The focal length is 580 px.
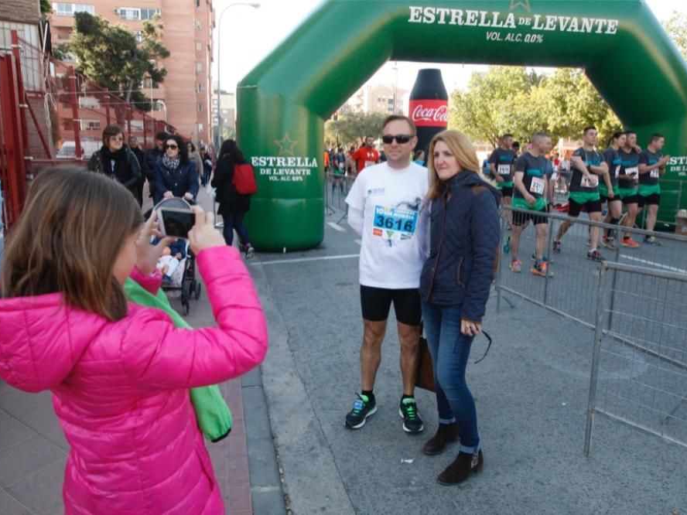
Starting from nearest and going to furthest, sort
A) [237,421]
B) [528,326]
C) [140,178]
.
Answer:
[237,421] < [528,326] < [140,178]

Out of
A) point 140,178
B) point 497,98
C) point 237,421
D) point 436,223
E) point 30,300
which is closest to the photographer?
point 30,300

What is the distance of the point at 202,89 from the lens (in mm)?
72214

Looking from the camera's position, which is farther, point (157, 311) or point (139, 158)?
point (139, 158)

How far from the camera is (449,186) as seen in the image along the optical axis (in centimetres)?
302

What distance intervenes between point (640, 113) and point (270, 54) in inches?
275

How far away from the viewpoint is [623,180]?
32.2ft

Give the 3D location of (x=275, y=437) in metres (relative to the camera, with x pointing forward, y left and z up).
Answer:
(3.52, 0.41, -1.09)

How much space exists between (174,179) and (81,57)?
38.4 m

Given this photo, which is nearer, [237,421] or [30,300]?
[30,300]

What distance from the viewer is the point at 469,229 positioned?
9.55 ft

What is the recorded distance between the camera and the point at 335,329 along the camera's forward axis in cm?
546

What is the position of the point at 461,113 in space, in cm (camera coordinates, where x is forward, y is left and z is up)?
(4997, -1012, 1238)

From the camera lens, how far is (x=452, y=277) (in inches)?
117

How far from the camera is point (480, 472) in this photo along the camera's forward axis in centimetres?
311

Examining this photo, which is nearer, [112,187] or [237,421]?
[112,187]

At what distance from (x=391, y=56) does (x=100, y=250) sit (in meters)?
8.65

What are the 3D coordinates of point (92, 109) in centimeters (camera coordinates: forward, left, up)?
(1152, 500, 295)

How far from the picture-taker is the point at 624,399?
3.86 m

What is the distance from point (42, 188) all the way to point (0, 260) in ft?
0.68

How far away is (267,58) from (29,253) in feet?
24.0

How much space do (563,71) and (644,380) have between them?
2913cm

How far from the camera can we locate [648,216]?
10175 mm
